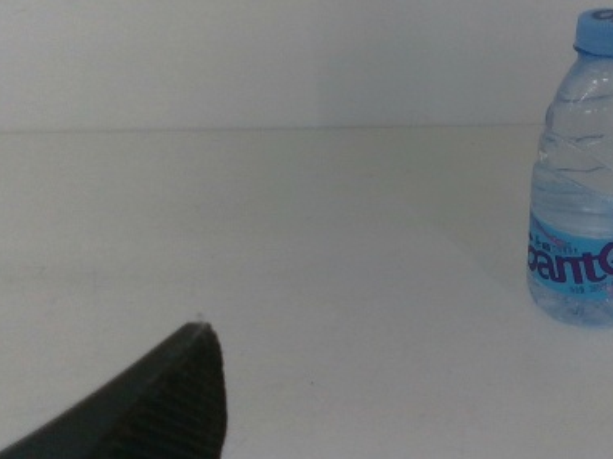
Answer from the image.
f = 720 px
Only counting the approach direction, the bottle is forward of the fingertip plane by 10 inches.
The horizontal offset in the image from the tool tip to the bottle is 3 inches to the right.
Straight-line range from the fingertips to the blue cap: 10 inches.
